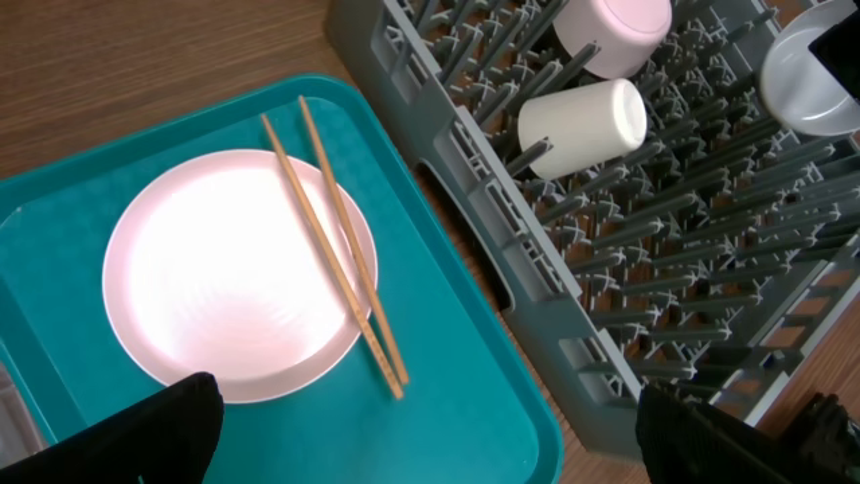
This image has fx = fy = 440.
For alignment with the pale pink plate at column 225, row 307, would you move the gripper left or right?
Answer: Left.
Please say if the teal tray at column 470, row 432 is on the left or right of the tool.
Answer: Right.
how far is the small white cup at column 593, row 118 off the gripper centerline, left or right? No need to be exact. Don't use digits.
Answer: Right by thirteen centimetres.
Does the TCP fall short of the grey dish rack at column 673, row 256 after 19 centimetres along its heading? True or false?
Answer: True.
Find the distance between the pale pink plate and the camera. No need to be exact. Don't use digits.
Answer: Thirty-two centimetres.
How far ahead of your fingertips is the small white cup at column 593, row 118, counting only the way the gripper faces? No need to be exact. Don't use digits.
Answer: Twenty-seven centimetres.
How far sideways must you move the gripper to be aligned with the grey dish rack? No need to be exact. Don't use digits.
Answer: Right by twenty-four centimetres.
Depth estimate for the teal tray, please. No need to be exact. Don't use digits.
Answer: Thirty-six centimetres.
